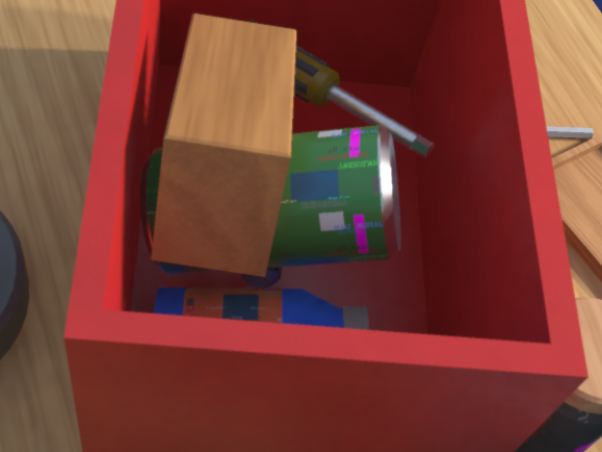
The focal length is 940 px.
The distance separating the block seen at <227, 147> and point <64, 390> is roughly 19.3 centimetres.
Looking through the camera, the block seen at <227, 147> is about 40.0 centimetres away.
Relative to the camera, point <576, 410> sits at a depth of 45.7 centimetres.
